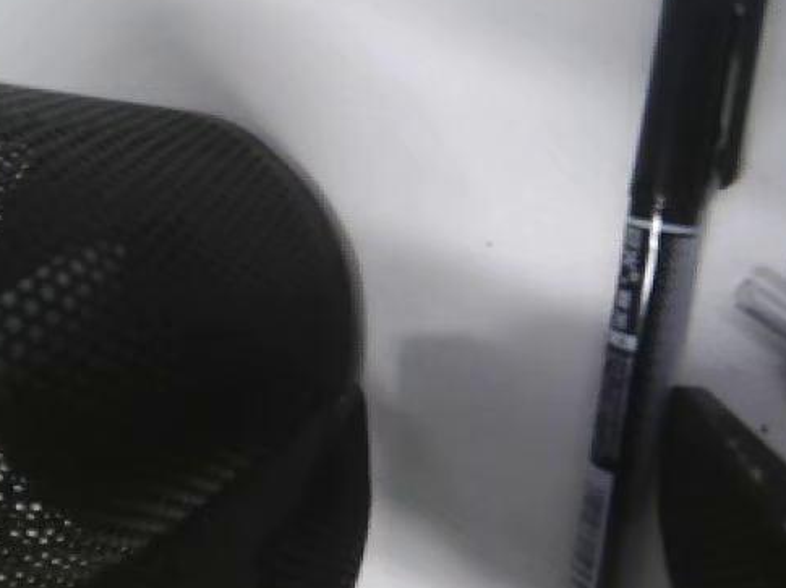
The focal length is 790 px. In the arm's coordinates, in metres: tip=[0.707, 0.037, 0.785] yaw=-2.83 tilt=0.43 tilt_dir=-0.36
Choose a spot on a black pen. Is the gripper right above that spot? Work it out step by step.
Black pen: at (702, 68)
Spot straight below the gripper: (537, 439)
Gap right in the picture ≈ 0.024 m
Gap up in the picture ≈ 0.059 m
Picture right, in the arm's axes = (cos(yaw), sin(yaw)) = (cos(-2.83), sin(-2.83)) = (-0.952, -0.307)
Picture up, in the arm's axes = (-sin(yaw), cos(yaw)) = (0.307, -0.952)
Move = gap right × picture right + gap up × picture up = 0.024 × (-0.952, -0.307) + 0.059 × (0.307, -0.952) = (-0.005, -0.064) m
New position = tip + move = (0.707, 0.037) + (-0.005, -0.064) = (0.702, -0.027) m
Distance to move = √((-0.005)² + (-0.064)²) = 0.064 m
Lined up (within 0.02 m)? 0.064 ≥ 0.02, so no
